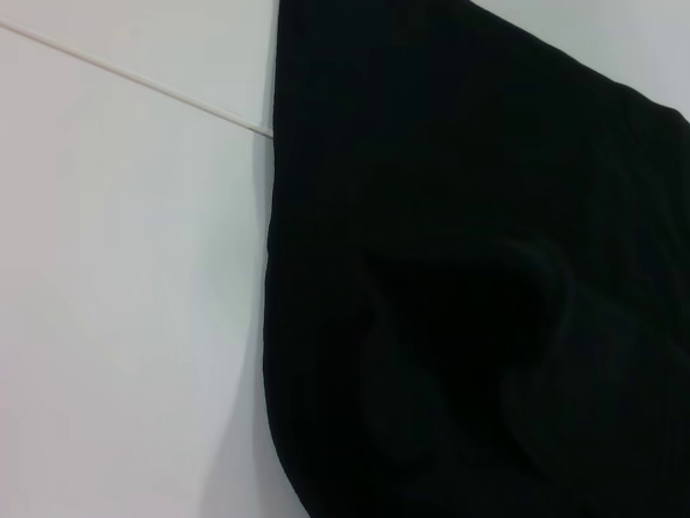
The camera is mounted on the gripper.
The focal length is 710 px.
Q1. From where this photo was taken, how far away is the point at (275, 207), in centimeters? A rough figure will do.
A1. That's 28 centimeters.

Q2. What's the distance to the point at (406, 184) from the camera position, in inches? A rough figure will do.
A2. The camera is 13 inches from the point at (406, 184).

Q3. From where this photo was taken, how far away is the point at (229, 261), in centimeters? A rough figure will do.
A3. The depth is 26 centimeters.

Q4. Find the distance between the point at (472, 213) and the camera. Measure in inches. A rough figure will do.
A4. Looks like 14 inches.

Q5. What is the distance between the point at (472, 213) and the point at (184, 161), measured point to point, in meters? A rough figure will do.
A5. They're about 0.15 meters apart.

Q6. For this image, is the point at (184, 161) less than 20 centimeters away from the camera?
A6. no

